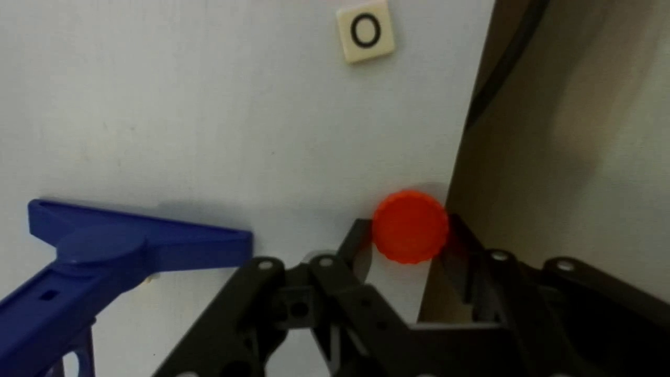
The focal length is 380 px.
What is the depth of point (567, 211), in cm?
19.1
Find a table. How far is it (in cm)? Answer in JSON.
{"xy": [261, 130], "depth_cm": 15.7}
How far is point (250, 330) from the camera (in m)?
0.09
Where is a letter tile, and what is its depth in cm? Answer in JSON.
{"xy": [367, 32], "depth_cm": 14.0}
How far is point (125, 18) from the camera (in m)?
0.15
